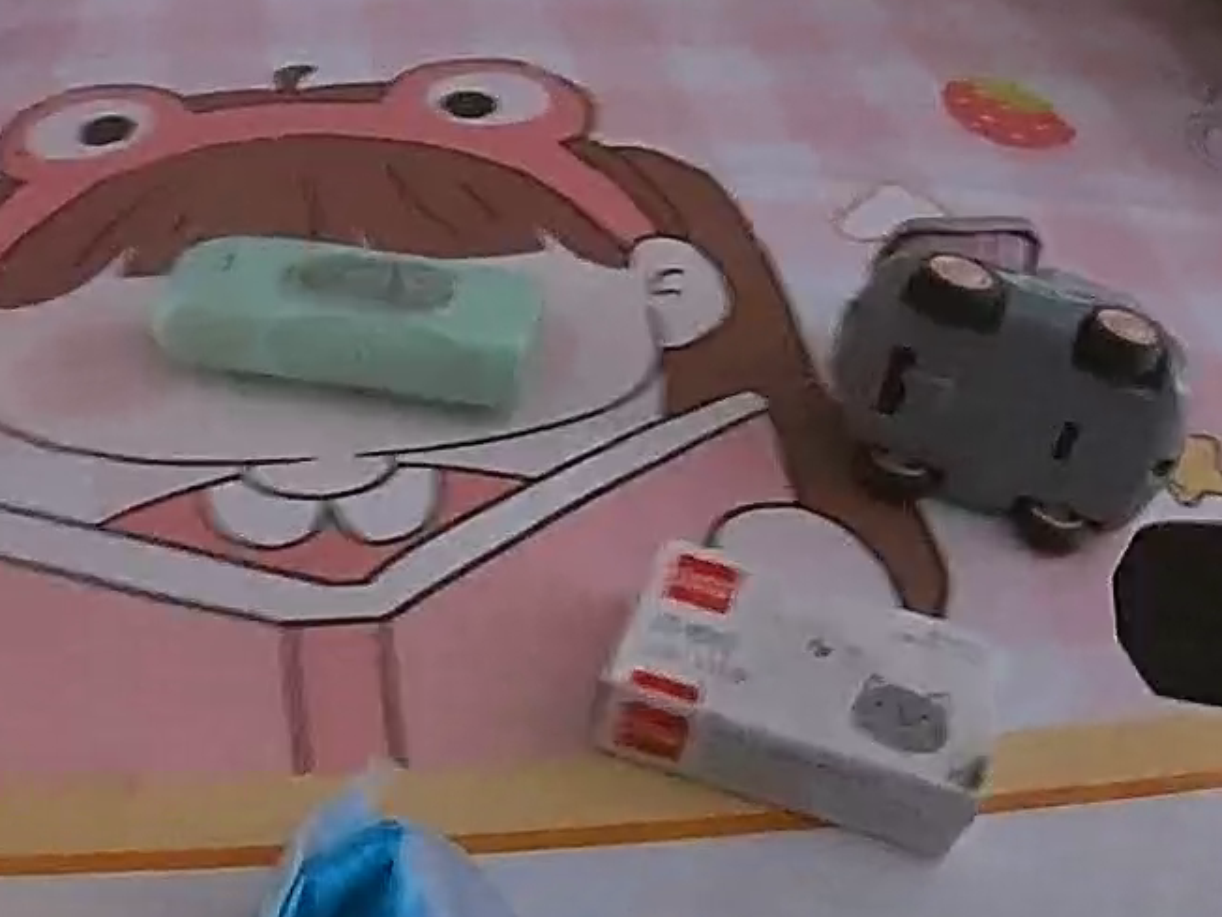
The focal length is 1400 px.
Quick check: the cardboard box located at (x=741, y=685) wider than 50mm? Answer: No.
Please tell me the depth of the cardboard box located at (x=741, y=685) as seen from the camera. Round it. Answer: Seen from the camera, the cardboard box located at (x=741, y=685) lies at a depth of 19cm.
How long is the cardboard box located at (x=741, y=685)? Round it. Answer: The estimated length of the cardboard box located at (x=741, y=685) is 5cm.
